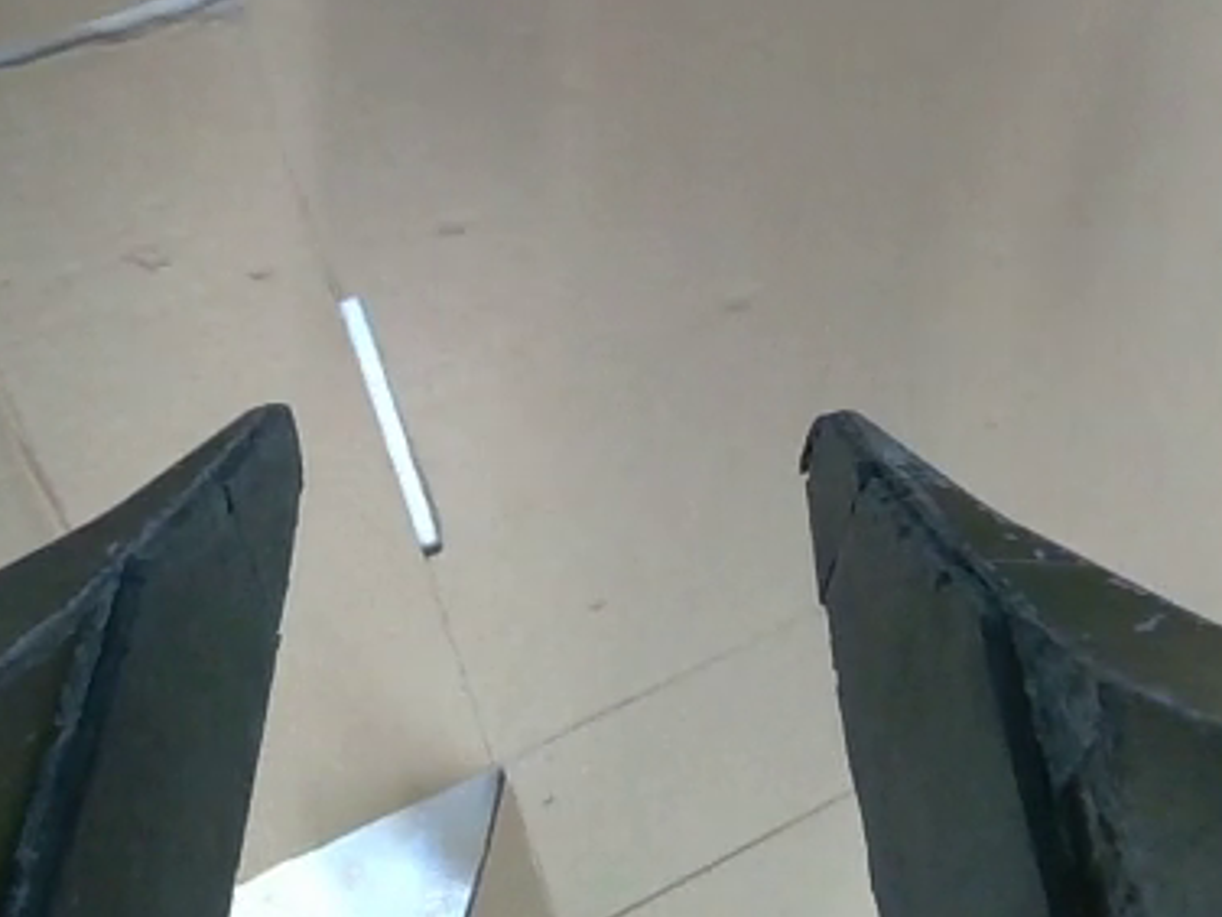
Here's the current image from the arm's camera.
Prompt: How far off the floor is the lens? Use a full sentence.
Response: The camera is 0.228 m above the floor.

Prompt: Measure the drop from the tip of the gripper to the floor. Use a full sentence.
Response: The fingertips are 0.102 m off the floor.

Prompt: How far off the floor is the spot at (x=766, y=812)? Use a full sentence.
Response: The spot at (x=766, y=812) is 0.000 m above the floor.

